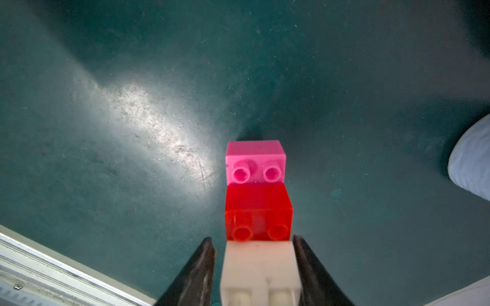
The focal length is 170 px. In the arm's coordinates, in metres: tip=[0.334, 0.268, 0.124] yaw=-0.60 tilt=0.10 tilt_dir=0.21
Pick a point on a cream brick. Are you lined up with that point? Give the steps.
Cream brick: pixel (260, 267)
Going straight down, the gripper lands at: (242, 157)
Offset right in the image: about 0.004 m
Offset up in the image: about 0.010 m (as if seen from straight overhead; perspective puts the point's pixel below the landing spot)
Image right, in the arm's axes = (cos(yaw), sin(yaw)) = (cos(-0.60), sin(-0.60)) = (0.825, -0.565)
Image up, in the arm's axes = (-sin(yaw), cos(yaw)) = (0.565, 0.825)
Move = offset right * image right + offset up * image up = 0.004 * (0.825, -0.565) + 0.010 * (0.565, 0.825) = (0.009, 0.006) m
New position = tip + move = (0.334, 0.268) + (0.009, 0.006) = (0.343, 0.274) m
Length of the move = sqrt(0.009^2 + 0.006^2) = 0.011 m
Lined up (within 0.02 m)? 0.011 < 0.02, so yes
